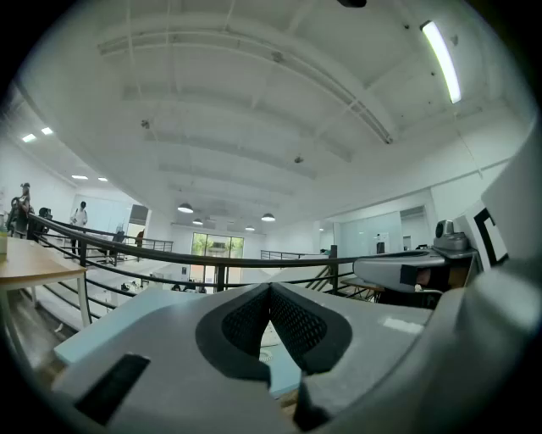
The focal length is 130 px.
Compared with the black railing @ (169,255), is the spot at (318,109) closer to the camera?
No
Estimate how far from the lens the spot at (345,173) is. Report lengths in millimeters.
Roughly 3591 millimeters
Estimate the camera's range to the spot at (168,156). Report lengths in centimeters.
Roughly 348.7 centimeters
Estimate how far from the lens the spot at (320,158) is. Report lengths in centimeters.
Roughly 366.9 centimeters
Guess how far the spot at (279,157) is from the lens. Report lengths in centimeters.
Roughly 380.8 centimeters
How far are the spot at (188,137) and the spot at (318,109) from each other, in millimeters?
Roughly 3458 millimeters
